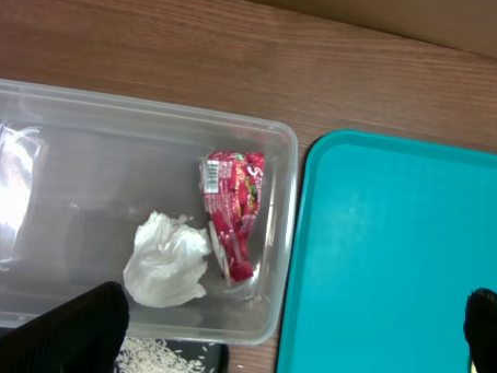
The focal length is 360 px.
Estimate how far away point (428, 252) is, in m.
0.418
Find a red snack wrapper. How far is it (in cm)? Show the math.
Location: (232, 170)
Edges: (228, 273), (233, 152)
Size in pixels = √((233 − 228)² + (273 − 152)²) = 121 px
Actual size ≈ 12.2 cm
Depth = focal length × actual size / size in pixels = 360 × 12.2 / 121 = 36.3 cm
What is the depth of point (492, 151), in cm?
44.7
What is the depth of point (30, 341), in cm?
6.3
